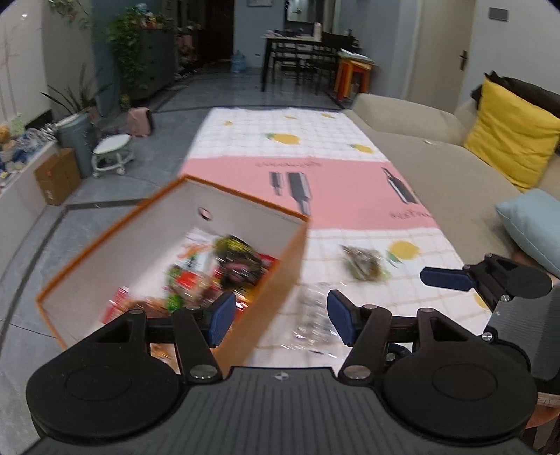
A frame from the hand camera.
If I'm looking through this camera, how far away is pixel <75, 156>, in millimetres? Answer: about 1204 millimetres
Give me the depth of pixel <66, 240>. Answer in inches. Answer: about 37.0 inches
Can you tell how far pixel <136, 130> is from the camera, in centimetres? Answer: about 174.4 centimetres
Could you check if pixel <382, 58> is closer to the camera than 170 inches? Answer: yes
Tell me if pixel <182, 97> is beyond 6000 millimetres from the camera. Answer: no
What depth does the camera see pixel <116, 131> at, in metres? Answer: about 1.838 metres
